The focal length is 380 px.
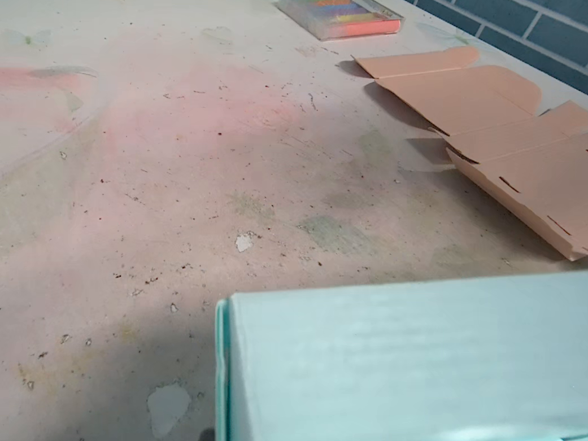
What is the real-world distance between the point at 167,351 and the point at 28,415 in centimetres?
6.2

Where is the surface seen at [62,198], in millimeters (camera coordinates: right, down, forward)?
(-146, -13, 217)

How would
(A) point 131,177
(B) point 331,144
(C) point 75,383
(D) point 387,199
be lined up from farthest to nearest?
(B) point 331,144 > (D) point 387,199 > (A) point 131,177 > (C) point 75,383

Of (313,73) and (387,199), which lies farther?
(313,73)

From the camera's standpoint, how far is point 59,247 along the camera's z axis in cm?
19.5

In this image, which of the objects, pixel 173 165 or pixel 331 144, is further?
pixel 331 144

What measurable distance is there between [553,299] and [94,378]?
0.168m

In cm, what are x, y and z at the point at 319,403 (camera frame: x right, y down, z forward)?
(0.4, 3.0, 6.8)

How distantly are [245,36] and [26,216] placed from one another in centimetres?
32.5

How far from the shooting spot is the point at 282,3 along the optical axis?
1.700 ft

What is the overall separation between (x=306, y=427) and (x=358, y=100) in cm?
37.0

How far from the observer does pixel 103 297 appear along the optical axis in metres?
0.184

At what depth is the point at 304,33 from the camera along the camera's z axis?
1.598 feet

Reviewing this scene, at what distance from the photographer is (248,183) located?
0.897 ft

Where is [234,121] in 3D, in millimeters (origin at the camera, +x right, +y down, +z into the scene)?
(-53, -78, 320)

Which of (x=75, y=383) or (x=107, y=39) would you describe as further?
(x=107, y=39)

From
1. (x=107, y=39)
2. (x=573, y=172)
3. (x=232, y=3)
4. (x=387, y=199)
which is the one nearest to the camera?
(x=387, y=199)

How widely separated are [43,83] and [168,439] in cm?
28.2

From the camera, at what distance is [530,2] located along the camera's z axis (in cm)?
63.7

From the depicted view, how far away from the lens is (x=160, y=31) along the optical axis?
39.7 centimetres

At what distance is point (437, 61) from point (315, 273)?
0.386 m

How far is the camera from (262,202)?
0.264m

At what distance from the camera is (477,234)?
0.304 meters
